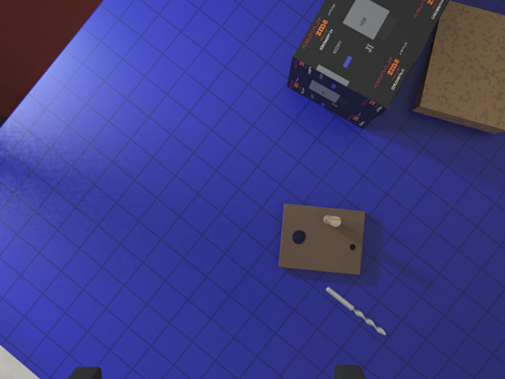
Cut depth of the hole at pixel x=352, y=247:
0.009 meters
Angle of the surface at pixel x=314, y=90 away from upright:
0°
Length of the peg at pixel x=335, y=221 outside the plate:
0.040 meters
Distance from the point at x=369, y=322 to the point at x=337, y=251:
0.070 meters
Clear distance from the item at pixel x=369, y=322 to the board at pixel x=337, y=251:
0.014 meters
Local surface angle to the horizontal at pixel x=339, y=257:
0°
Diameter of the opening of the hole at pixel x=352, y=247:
0.006 meters
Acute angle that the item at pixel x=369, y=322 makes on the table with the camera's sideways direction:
38°
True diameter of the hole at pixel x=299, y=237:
0.013 meters
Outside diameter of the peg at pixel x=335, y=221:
0.008 meters
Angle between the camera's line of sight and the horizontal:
87°
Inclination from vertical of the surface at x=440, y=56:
80°
